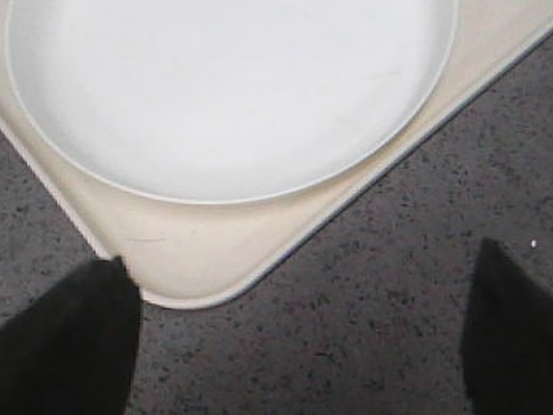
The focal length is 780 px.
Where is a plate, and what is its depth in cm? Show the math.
Location: (230, 24)
Opposite edges: (7, 22), (454, 22)
Span in the image = 454 - 7 = 447 px
True span ≈ 18.3 cm
Depth = focal length × true span / span in the image = 780 × 18.3 / 447 = 31.9 cm
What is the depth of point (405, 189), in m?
0.296
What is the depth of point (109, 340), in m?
0.105
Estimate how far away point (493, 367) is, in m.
0.106
